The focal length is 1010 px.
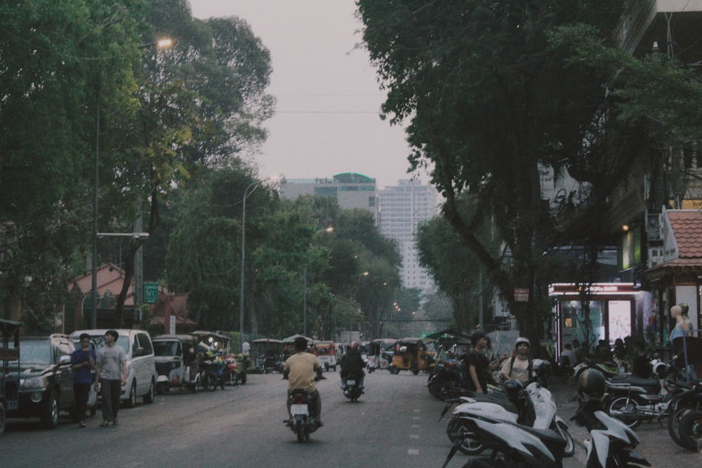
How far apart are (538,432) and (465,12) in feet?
75.6

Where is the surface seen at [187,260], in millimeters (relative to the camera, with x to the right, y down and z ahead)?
(-9738, 1592, 60219)

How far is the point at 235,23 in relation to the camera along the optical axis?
7906 cm

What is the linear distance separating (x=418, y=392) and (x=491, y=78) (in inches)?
430

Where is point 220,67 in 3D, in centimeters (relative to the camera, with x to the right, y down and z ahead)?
(-977, -1247, 7531)

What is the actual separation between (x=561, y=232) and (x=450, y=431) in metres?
23.4

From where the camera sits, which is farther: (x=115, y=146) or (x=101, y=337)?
(x=115, y=146)

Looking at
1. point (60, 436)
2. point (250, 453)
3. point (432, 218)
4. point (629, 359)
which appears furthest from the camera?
point (432, 218)

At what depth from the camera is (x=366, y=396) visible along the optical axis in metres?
30.8

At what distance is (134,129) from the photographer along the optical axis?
36094 millimetres

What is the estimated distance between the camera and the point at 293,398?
1608 centimetres

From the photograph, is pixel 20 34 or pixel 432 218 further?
pixel 432 218

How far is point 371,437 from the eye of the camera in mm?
17141

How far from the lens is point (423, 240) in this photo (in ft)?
226

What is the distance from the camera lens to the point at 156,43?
96.3 feet

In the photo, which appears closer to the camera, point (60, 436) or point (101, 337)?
point (60, 436)

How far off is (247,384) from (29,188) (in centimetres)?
1955

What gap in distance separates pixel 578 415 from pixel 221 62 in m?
70.4

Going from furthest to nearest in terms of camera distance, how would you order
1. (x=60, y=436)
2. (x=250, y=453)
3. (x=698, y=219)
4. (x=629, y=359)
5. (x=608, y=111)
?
(x=608, y=111)
(x=629, y=359)
(x=698, y=219)
(x=60, y=436)
(x=250, y=453)

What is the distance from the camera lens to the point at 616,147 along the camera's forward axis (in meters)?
32.6

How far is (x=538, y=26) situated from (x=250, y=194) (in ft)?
119

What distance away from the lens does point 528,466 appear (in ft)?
30.5

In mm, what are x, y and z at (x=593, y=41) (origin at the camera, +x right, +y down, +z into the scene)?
(4446, -3526, 18500)
